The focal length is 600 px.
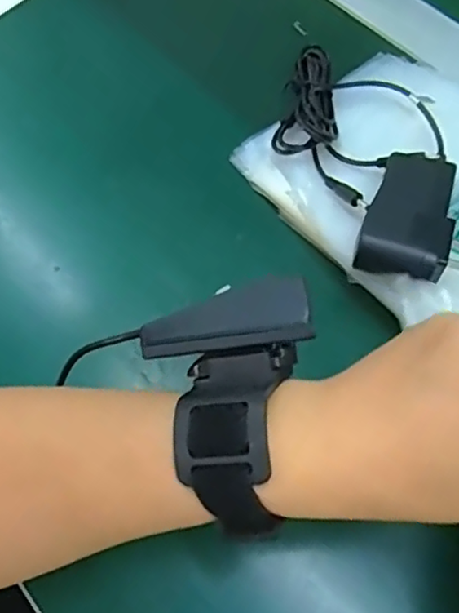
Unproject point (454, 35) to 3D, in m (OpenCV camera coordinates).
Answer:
(0.163, -0.197, 0.440)

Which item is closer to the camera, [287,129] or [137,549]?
[137,549]

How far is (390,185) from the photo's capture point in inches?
13.04

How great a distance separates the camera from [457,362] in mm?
194

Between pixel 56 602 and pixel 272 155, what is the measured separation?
274 millimetres

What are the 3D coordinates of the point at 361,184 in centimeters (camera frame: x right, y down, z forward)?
(7.8, -7.2, 35.9)

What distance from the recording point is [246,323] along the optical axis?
0.24m

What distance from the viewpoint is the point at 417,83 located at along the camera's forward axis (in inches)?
16.05

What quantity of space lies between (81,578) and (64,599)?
0.01 meters

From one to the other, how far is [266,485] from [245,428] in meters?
0.02

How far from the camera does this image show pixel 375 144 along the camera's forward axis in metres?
0.38

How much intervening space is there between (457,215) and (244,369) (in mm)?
188

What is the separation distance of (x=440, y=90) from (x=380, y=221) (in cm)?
14.5

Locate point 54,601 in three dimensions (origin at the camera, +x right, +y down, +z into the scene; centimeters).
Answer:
(-8.2, 13.7, 28.2)

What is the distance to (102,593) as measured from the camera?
295mm

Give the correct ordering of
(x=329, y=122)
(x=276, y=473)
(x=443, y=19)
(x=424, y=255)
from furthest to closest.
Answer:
(x=443, y=19)
(x=329, y=122)
(x=424, y=255)
(x=276, y=473)

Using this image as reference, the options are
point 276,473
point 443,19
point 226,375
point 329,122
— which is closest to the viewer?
point 276,473

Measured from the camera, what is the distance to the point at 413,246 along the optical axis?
312mm

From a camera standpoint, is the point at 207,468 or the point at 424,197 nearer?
the point at 207,468

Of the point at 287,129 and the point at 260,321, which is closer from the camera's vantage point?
the point at 260,321

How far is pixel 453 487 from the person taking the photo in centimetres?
19.0

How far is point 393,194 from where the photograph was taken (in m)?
0.33

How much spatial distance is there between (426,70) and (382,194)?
5.64 inches
